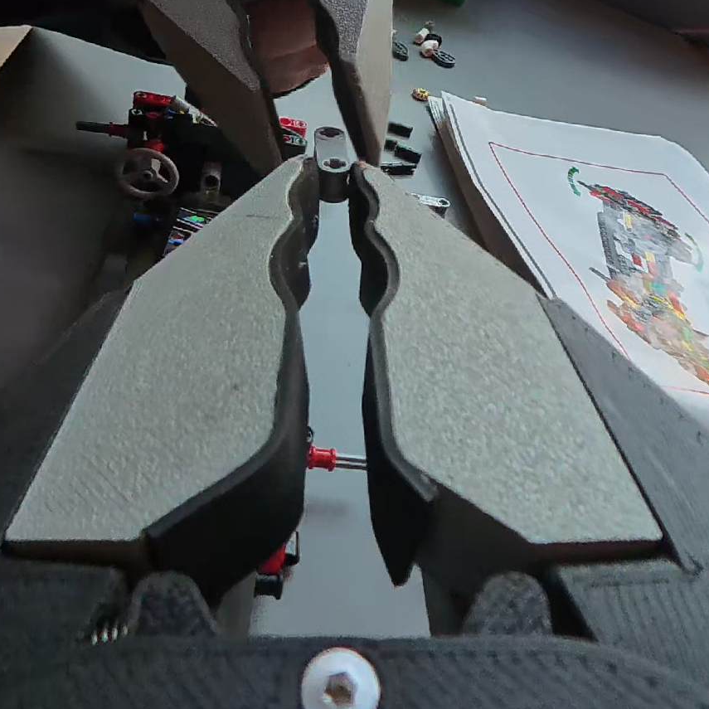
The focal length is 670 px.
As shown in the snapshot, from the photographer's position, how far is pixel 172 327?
0.09 meters

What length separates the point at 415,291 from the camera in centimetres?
9.7

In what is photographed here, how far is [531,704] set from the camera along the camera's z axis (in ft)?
0.18

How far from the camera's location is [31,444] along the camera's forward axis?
7.5 centimetres

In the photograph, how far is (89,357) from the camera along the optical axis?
85mm

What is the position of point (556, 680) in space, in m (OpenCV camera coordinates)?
(0.015, 0.023, 0.056)

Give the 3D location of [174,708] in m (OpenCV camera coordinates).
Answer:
(-0.013, 0.025, 0.054)

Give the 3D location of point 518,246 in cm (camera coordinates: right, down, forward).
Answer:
(7.9, -5.6, 31.8)

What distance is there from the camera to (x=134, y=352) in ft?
0.28

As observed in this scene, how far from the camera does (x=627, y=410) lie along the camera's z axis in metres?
0.08

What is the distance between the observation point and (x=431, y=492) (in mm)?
73

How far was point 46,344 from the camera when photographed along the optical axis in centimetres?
24.3
